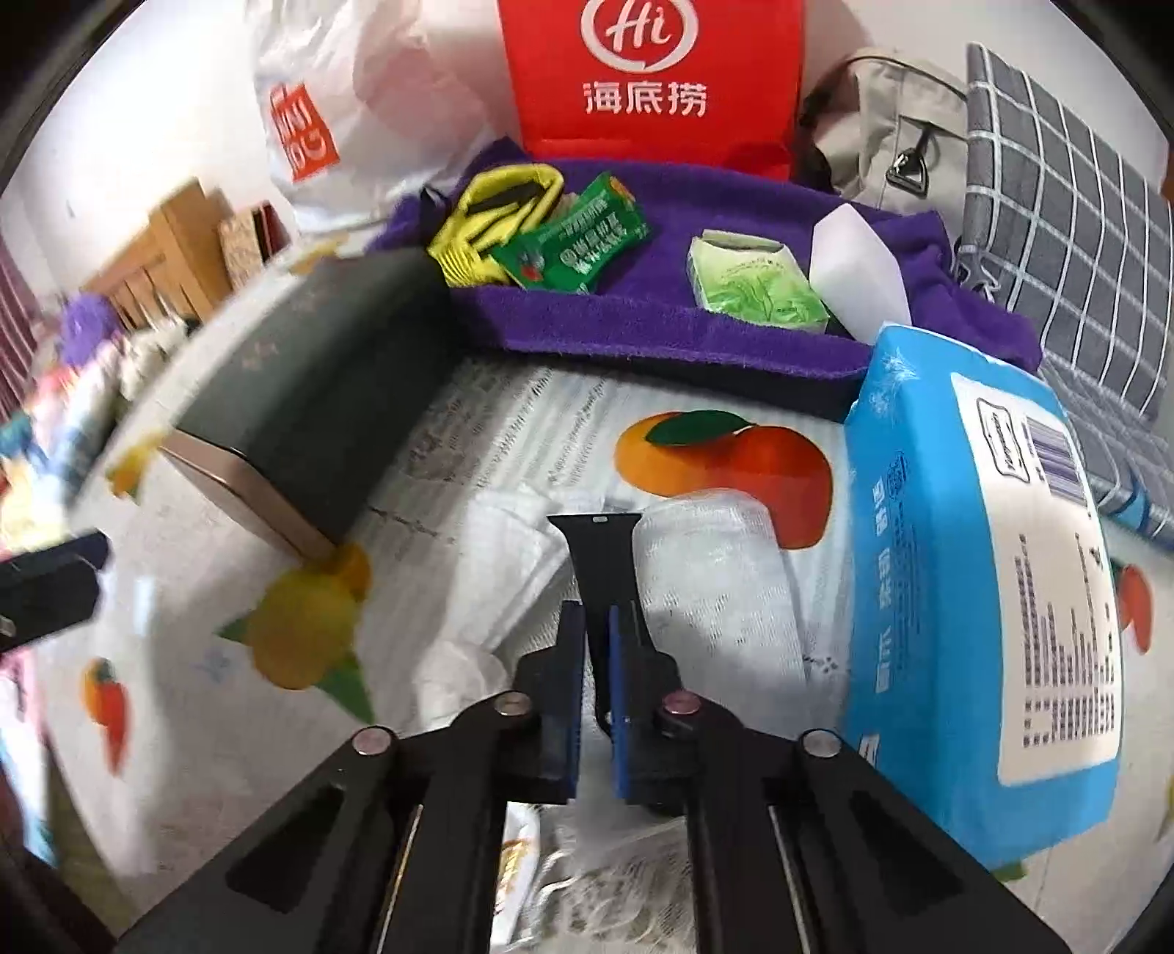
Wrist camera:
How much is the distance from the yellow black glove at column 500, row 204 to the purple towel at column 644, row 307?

~0.145 metres

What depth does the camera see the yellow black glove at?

~0.224 metres

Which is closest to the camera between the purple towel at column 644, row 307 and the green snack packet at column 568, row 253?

the purple towel

